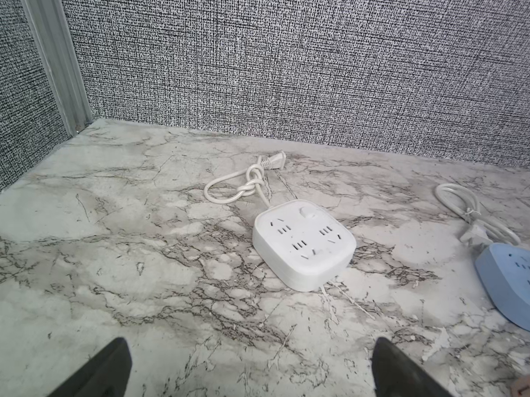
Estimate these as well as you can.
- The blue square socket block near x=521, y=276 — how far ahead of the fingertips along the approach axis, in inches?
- 5.5in
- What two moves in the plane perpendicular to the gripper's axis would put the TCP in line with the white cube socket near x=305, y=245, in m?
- right 0.063m, down 0.061m
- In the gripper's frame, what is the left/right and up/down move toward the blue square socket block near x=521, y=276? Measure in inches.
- right 11.6in, down 3.5in
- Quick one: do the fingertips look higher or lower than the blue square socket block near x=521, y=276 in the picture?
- lower
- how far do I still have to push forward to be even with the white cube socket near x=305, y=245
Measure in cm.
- 15.7cm
